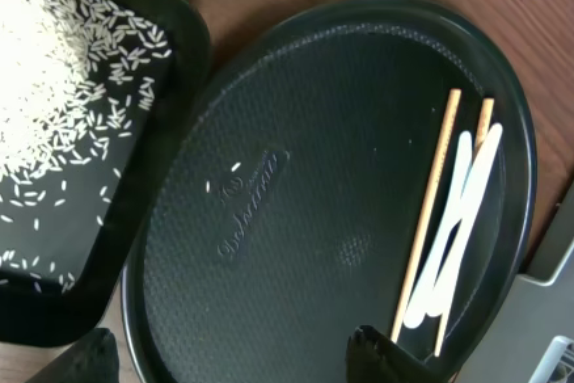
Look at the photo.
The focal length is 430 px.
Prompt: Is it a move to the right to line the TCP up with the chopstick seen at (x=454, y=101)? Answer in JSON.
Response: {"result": true}

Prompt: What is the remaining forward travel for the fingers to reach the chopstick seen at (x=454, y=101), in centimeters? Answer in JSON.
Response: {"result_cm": 25.7}

